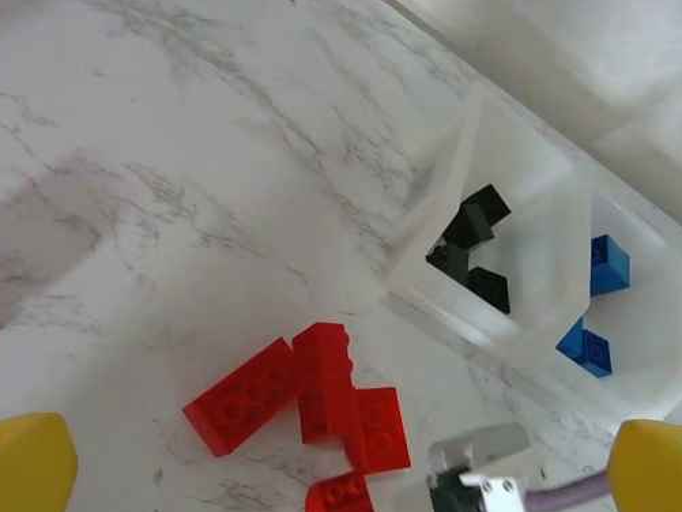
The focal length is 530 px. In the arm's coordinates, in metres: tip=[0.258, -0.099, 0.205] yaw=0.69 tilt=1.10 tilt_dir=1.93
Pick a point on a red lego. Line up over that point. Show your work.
Red lego: pixel (266, 383)
Spot straight below the gripper: (111, 510)
Gap right in the image ≈ 0.062 m
Gap up in the image ≈ 0.066 m
Image right, in the arm's axes = (cos(yaw), sin(yaw)) = (cos(0.69), sin(0.69)) = (0.771, 0.637)
Image up, in the arm's axes = (-sin(yaw), cos(yaw)) = (-0.637, 0.771)
Move = gap right × image right + gap up × image up = 0.062 × (0.771, 0.637) + 0.066 × (-0.637, 0.771) = (0.006, 0.090) m
Target = tip + move = (0.258, -0.099) + (0.006, 0.090) = (0.264, -0.009) m
Distance to move = √(0.006² + 0.090²) = 0.090 m
Lined up to begin with (within 0.02 m)? 0.090 ≥ 0.02, so no
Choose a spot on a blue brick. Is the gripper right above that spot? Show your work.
Blue brick: pixel (611, 263)
Spot straight below the gripper: (111, 510)
Gap right in the image ≈ 0.335 m
Gap up in the image ≈ 0.197 m
Image right, in the arm's axes = (cos(yaw), sin(yaw)) = (cos(0.69), sin(0.69)) = (0.771, 0.637)
Image up, in the arm's axes = (-sin(yaw), cos(yaw)) = (-0.637, 0.771)
Move = gap right × image right + gap up × image up = 0.335 × (0.771, 0.637) + 0.197 × (-0.637, 0.771) = (0.133, 0.365) m
Target = tip + move = (0.258, -0.099) + (0.133, 0.365) = (0.391, 0.266) m
Distance to move = √(0.133² + 0.365²) = 0.388 m
Lined up (within 0.02 m)? 0.388 ≥ 0.02, so no
